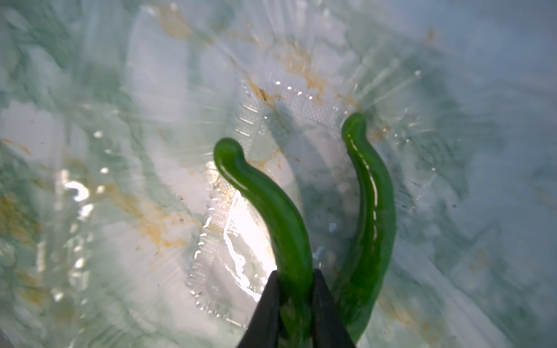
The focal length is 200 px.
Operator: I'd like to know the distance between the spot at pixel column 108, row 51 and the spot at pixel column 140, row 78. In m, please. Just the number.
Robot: 0.019
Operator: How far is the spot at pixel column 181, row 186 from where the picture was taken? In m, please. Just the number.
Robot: 0.107
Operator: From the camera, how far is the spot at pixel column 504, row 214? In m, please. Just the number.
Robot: 0.094
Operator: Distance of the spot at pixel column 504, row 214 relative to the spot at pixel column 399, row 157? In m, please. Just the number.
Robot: 0.058
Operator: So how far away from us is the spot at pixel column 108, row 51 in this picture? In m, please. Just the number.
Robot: 0.097
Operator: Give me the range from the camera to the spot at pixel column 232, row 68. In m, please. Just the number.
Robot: 0.093
